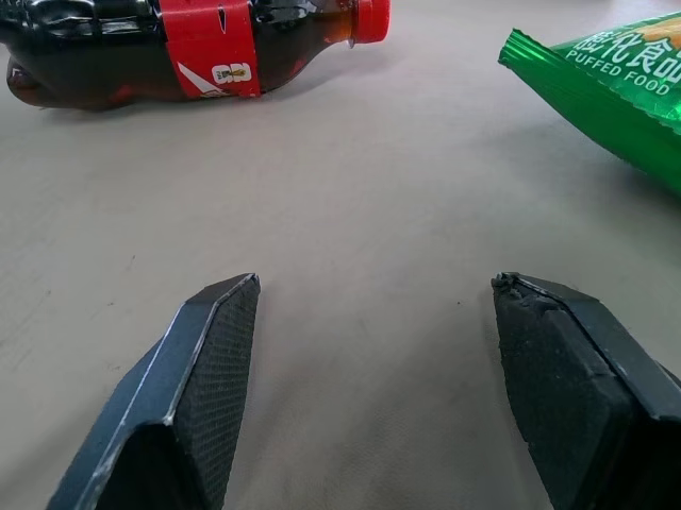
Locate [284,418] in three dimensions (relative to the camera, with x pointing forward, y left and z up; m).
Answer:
(0.091, 0.011, -0.036)

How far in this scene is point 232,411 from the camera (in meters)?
0.08

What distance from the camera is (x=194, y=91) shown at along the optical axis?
18.8 cm

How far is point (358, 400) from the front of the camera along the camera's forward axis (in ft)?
0.31

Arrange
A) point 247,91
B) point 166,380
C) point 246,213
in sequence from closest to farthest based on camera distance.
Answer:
point 166,380
point 246,213
point 247,91

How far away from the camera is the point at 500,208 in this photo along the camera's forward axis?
138 mm

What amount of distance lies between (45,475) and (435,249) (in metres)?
0.11

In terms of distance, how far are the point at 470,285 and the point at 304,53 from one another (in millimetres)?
135

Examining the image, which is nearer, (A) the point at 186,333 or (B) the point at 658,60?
(A) the point at 186,333

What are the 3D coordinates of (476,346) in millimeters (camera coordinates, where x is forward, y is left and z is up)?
(102, -35, -23)

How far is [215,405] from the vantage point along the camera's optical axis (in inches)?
2.73

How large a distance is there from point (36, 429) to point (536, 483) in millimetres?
106

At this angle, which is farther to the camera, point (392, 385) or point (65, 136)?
point (65, 136)

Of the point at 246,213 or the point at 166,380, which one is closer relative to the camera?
the point at 166,380

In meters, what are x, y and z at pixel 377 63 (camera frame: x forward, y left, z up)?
(0.219, -0.023, 0.101)

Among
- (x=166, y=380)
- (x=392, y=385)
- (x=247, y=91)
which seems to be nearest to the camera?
(x=166, y=380)

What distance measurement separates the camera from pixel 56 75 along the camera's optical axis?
16.8 centimetres

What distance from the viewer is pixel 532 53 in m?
0.13

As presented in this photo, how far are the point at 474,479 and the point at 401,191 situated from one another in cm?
9.2

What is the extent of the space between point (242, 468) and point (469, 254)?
0.08 metres

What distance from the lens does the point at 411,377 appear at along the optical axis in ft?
0.32

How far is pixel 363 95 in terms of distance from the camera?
198 millimetres

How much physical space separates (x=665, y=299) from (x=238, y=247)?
0.12 m
